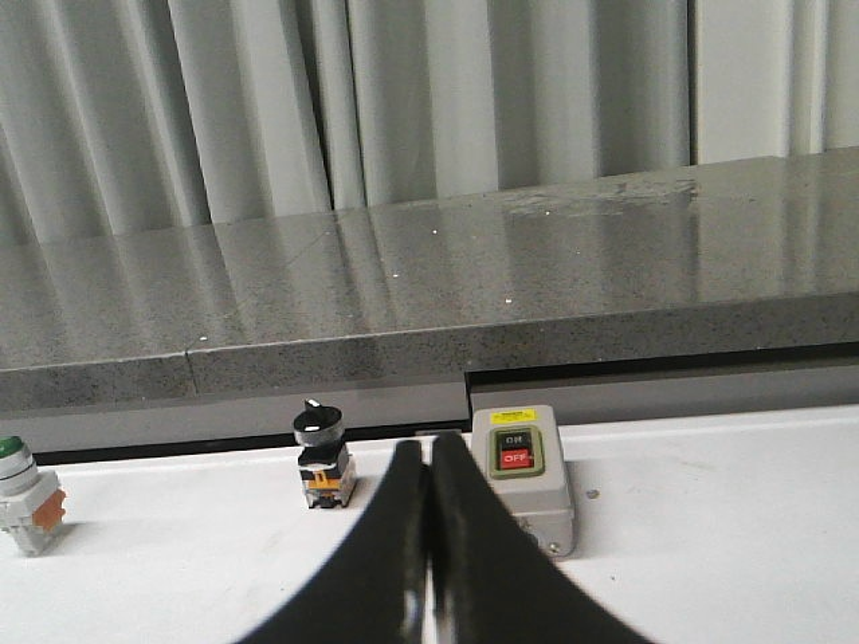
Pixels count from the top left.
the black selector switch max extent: 0.074 m.
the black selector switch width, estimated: 0.035 m.
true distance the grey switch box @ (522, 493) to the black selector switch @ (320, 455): 0.150 m.
